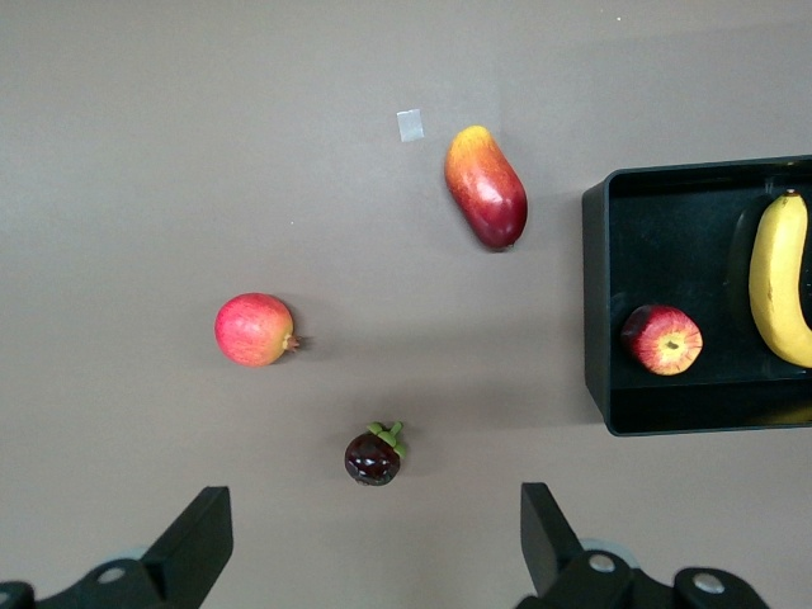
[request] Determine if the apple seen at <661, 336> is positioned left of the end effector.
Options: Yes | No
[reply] No
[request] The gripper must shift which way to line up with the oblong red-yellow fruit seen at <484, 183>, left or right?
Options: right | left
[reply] right
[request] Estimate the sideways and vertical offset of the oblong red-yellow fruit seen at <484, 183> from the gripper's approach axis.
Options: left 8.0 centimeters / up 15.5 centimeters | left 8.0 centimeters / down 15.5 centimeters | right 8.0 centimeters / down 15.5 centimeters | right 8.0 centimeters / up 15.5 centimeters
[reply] right 8.0 centimeters / up 15.5 centimeters
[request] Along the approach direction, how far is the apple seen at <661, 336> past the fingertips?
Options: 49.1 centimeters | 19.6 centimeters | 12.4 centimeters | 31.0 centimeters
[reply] 31.0 centimeters
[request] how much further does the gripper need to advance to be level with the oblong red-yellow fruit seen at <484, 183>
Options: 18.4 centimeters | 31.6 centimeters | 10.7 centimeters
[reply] 31.6 centimeters
